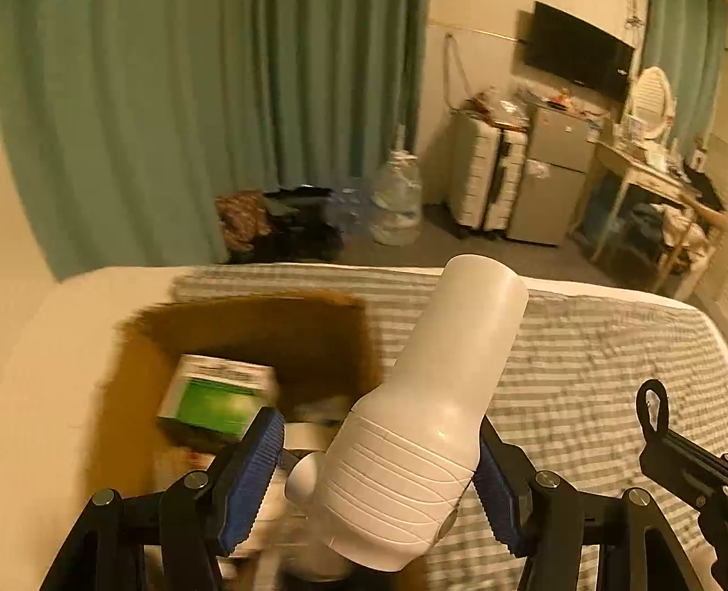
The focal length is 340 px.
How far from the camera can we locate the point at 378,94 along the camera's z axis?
1.699 metres

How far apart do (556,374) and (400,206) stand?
1248mm

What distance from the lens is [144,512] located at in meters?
0.060

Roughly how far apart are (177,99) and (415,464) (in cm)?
125.4

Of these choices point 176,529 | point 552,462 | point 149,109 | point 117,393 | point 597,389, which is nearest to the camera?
point 176,529

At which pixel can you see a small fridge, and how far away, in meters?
(554, 175), 1.492 meters

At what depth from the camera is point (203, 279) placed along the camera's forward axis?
48.2cm

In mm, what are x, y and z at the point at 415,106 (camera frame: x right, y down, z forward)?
(284, -1075, 1688)

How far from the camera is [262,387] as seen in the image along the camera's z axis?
29.3 centimetres

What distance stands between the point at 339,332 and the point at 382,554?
0.756 ft

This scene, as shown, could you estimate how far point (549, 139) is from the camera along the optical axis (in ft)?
4.515

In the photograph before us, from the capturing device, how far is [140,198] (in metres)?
0.783

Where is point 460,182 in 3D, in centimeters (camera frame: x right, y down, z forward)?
(51.0, -61.5, 169.5)

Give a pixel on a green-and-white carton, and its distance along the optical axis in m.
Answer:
[212,396], 0.280 m

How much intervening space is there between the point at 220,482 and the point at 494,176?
175.4 centimetres

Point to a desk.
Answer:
(653, 181)

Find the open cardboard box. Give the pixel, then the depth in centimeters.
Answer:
(130,368), 24.2 centimeters

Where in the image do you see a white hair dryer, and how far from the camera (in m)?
(427,423), 0.085 m

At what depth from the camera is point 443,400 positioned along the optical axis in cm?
9.0

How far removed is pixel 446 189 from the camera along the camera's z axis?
1.976 metres

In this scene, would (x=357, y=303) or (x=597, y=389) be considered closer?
(x=357, y=303)

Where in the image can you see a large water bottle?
(397,209)

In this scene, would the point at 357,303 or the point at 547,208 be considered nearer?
the point at 357,303
